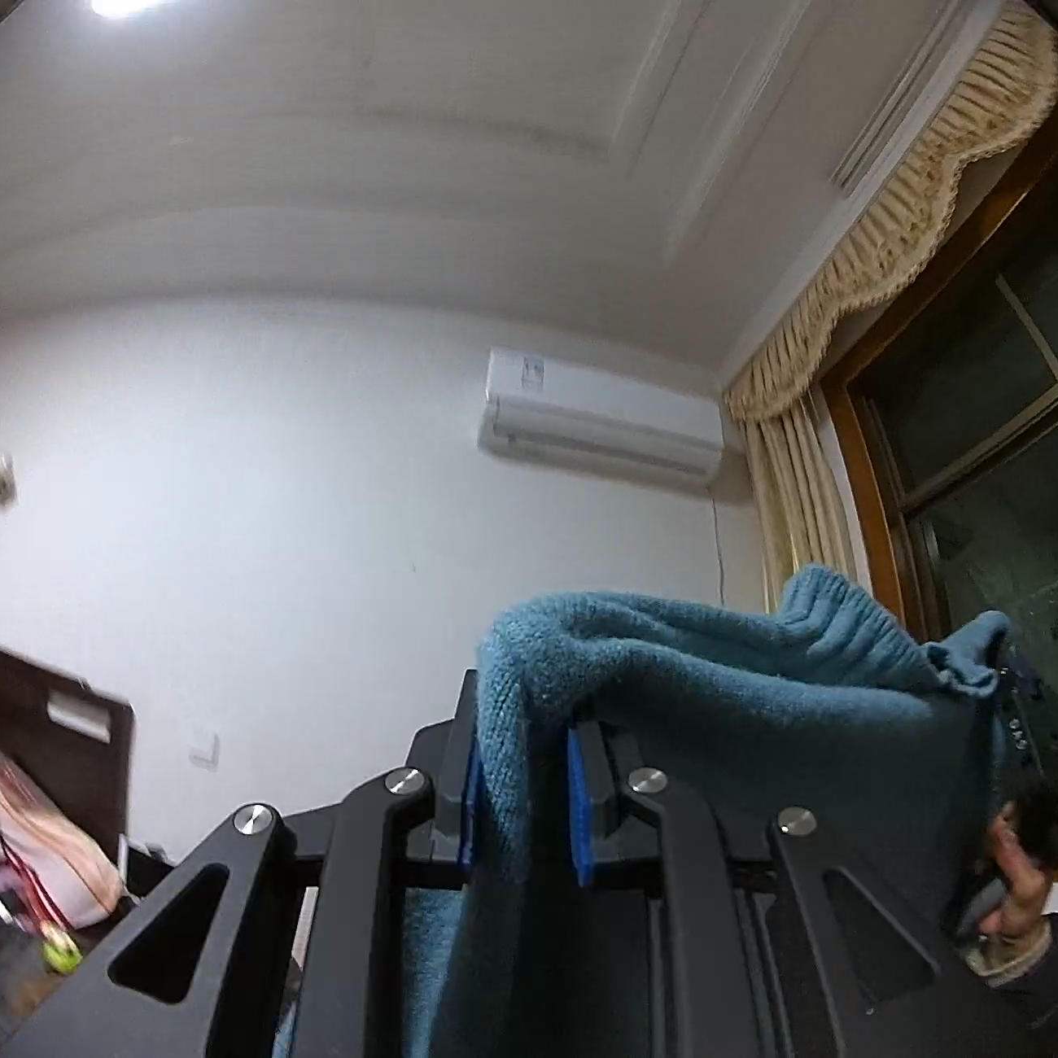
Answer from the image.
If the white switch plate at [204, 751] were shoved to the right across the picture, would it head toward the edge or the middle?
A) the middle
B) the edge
A)
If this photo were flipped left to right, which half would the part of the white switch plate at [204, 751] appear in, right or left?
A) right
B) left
A)
